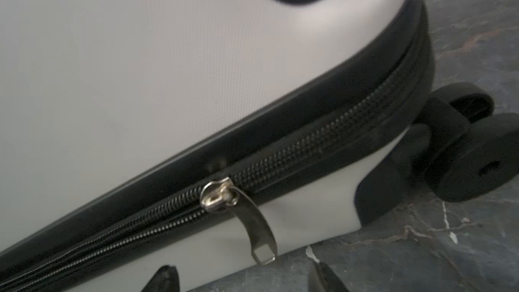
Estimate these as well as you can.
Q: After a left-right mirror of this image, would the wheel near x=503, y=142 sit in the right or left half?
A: left
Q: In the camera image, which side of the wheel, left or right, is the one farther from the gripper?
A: right
